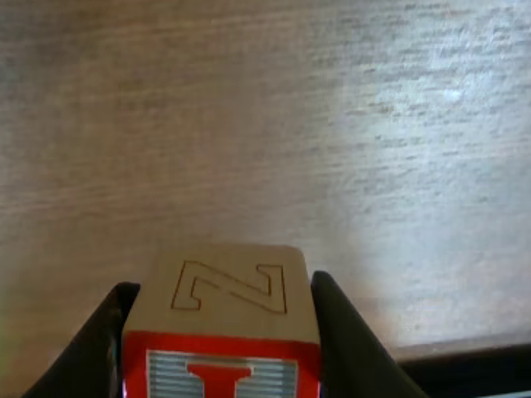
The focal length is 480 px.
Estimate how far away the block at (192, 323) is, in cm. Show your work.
Real span: about 3.0 cm
Endpoints: (126, 323), (315, 323)
Span in the image = 315 - 126 = 189 px
Distance = focal length * real span / span in the image = 480 * 3.0 / 189 = 7.6 cm
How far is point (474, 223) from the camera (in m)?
0.183
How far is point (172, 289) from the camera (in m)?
0.084
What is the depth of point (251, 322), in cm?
7.5
